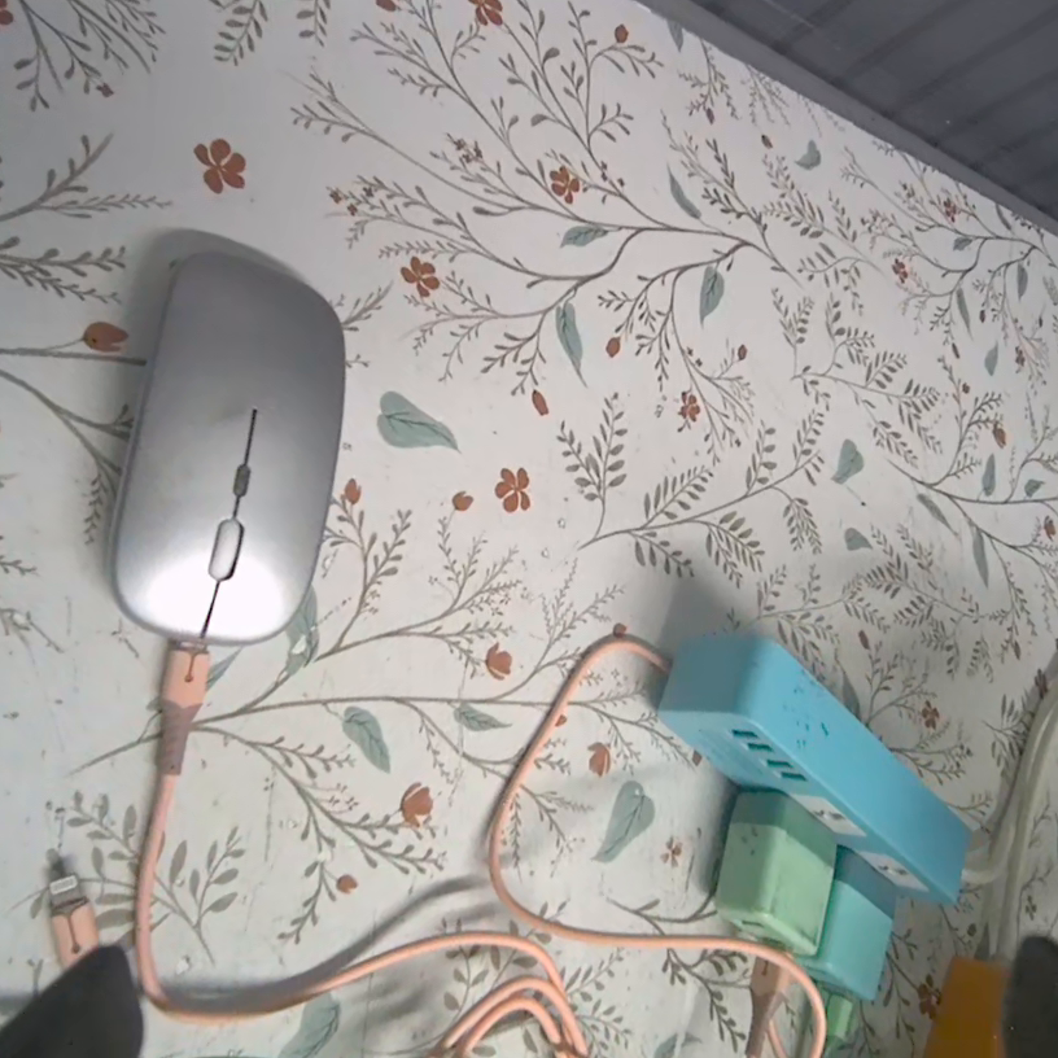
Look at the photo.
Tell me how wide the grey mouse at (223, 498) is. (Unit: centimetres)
5.4 centimetres.
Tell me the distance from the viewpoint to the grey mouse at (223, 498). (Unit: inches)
9.5 inches.
